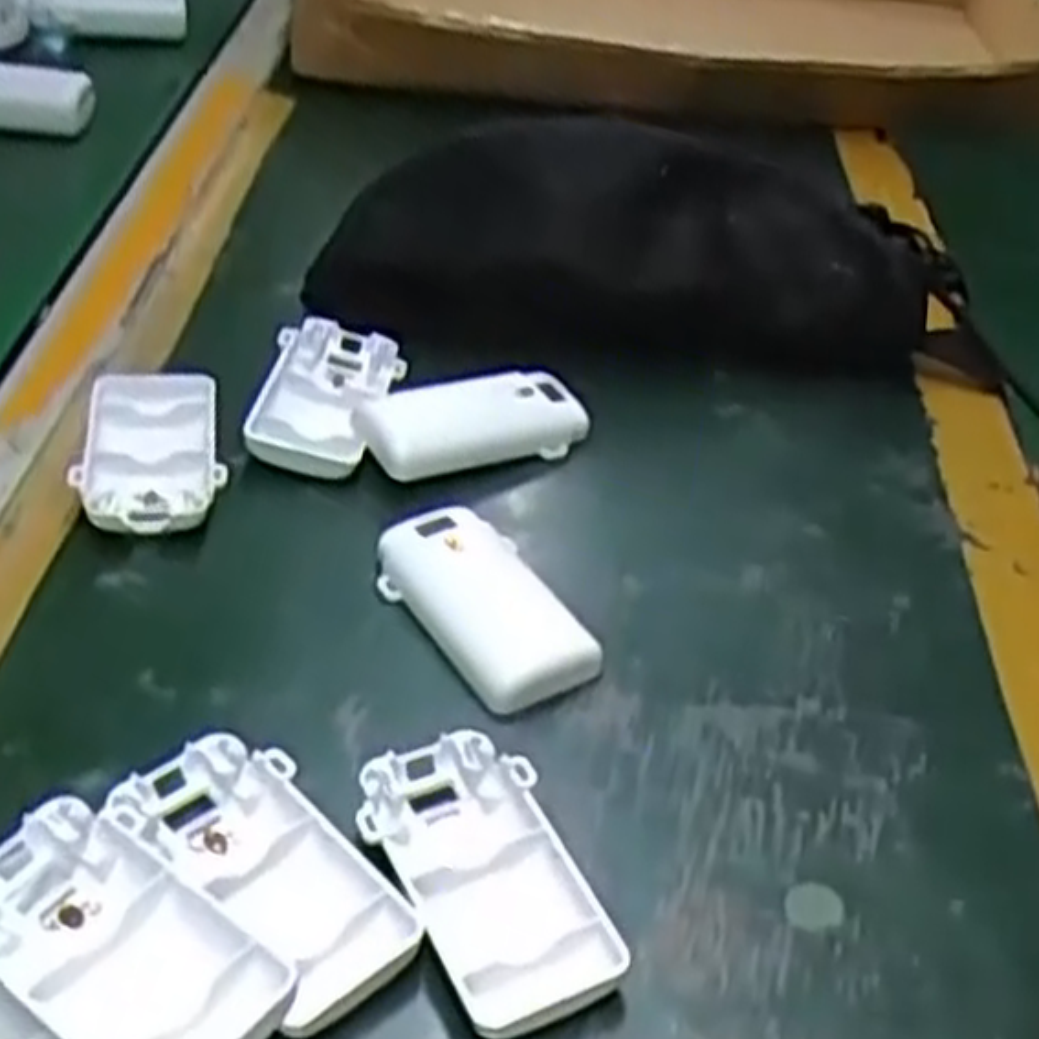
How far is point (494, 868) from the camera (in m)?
0.377
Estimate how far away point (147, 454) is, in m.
0.519
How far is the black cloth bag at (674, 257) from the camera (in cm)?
62.5
